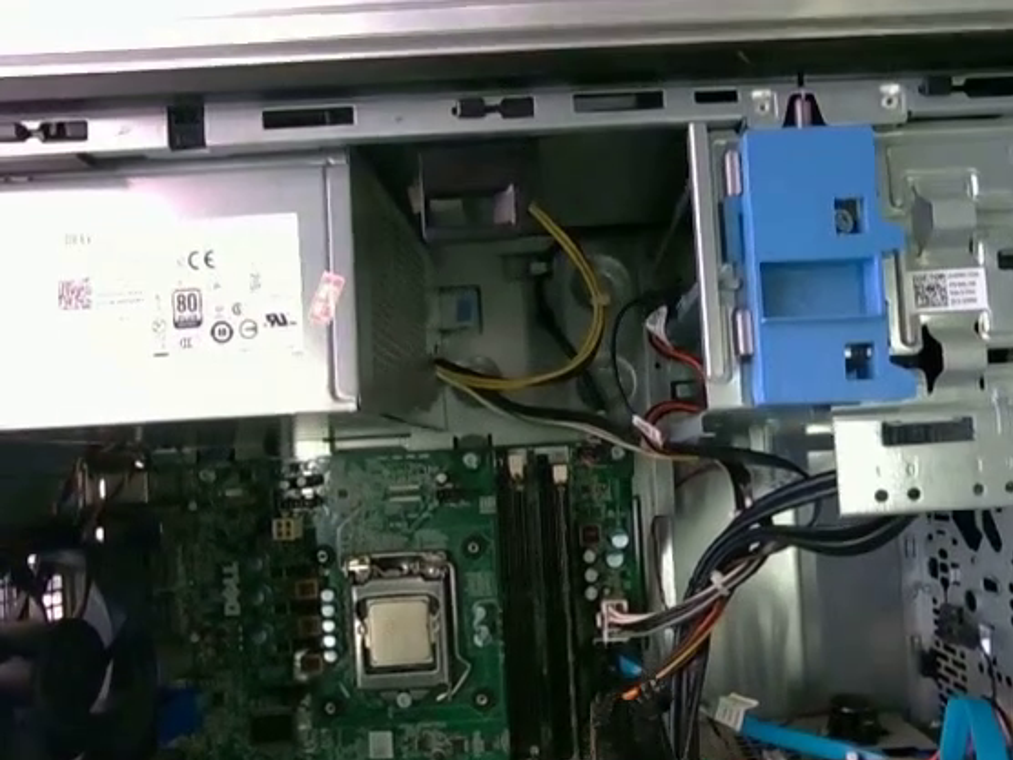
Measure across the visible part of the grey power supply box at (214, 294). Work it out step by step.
True size ≈ 7.8 cm
Edges: (209, 163), (219, 418)
Apparent size = √((219 - 209)² + (418 - 163)²) = 255 px
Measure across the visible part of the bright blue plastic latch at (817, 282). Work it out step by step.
True size ≈ 8.1 cm
Edges: (804, 127), (828, 403)
Apparent size = √((828 - 804)² + (403 - 127)²) = 277 px
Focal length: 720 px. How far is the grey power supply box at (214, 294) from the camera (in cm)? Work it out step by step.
Distance from the camera = focal length · true size / apparent size = 720 · 7.8 / 255 = 22.0 cm
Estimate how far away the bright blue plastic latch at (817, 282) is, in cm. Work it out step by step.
Distance from the camera = focal length · true size / apparent size = 720 · 8.1 / 277 = 21.1 cm
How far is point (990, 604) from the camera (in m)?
0.315
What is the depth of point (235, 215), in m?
0.219
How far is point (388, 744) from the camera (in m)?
0.353
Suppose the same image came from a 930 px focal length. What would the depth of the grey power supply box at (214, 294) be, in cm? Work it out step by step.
Distance from the camera = focal length · true size / apparent size = 930 · 7.8 / 255 = 28.4 cm
